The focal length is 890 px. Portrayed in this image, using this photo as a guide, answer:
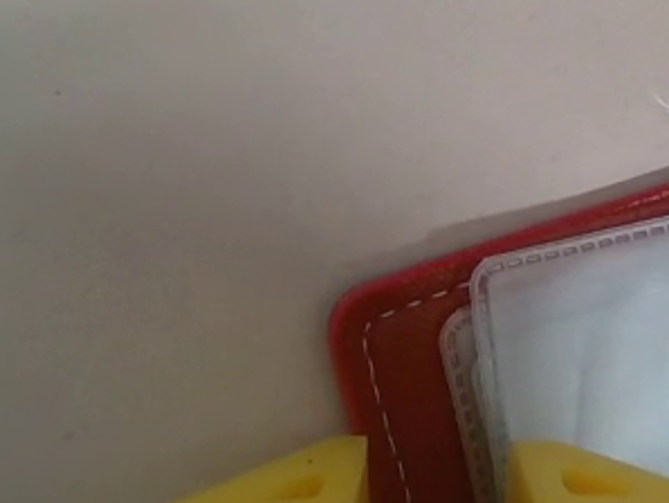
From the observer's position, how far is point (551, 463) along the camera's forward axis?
8.4cm

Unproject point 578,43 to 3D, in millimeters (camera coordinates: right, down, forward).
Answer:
(27, -23, 94)

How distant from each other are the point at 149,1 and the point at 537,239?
1.86 inches

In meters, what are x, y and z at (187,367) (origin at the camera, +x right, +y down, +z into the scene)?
(-0.014, 0.011, 0.092)

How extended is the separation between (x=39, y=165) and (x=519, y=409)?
0.178 ft

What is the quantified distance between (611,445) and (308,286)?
3.8cm

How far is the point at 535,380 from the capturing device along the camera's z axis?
0.094 metres

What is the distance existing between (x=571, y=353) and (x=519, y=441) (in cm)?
1.1

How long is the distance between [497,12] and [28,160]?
0.049 meters

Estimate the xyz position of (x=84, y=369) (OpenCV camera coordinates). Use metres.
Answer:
(-0.024, 0.011, 0.090)

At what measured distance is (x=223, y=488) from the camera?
83 mm

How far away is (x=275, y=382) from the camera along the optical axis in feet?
0.308

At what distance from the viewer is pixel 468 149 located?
0.308ft

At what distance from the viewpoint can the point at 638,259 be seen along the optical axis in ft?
0.310

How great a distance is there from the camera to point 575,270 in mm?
94

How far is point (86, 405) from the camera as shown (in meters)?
0.091

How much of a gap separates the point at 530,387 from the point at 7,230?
5.5cm

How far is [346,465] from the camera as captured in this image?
86 millimetres
